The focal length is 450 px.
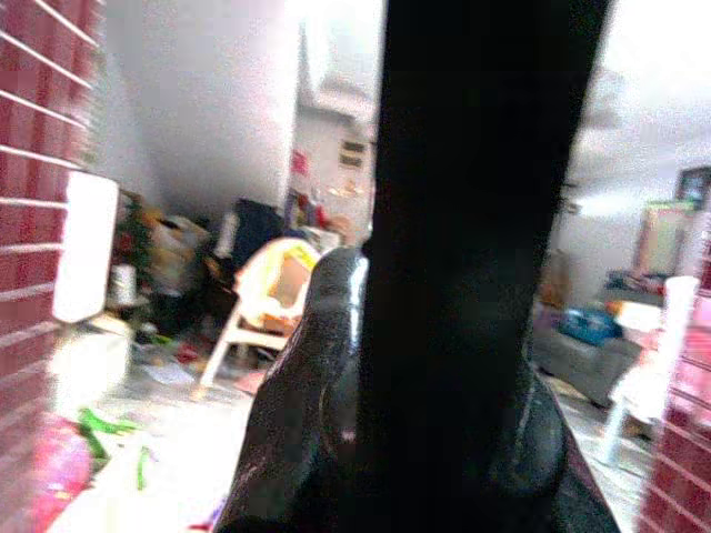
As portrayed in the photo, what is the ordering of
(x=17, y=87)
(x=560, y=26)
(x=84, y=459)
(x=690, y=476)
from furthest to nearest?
(x=84, y=459), (x=690, y=476), (x=17, y=87), (x=560, y=26)

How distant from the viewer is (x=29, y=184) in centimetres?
49.1

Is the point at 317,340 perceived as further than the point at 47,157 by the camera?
No

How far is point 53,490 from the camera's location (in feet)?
2.65

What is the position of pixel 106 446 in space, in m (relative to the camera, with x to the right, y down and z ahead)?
(-0.568, 0.409, 1.010)

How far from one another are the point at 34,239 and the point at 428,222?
1.980 feet

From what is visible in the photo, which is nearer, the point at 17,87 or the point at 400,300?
the point at 400,300

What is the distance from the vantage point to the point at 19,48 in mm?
438

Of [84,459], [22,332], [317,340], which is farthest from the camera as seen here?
[84,459]

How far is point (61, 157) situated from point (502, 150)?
2.019 ft

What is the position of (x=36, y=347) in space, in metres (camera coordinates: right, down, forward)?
(-0.406, 0.102, 0.564)

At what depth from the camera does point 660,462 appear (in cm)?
68.1

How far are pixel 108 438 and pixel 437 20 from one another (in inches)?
48.12

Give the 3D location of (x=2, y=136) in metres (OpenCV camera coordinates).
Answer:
(-0.347, -0.128, 0.438)

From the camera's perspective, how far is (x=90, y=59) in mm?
537

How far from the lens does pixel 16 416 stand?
54.9cm

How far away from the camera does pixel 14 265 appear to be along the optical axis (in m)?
0.49

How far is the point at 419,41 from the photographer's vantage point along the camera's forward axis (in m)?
0.05

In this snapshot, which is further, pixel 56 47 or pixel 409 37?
pixel 56 47

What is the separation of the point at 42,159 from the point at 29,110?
5.7cm

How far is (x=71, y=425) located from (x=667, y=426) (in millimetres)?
1098

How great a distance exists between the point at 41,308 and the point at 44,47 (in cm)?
30.5

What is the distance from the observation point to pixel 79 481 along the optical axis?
87.9 centimetres
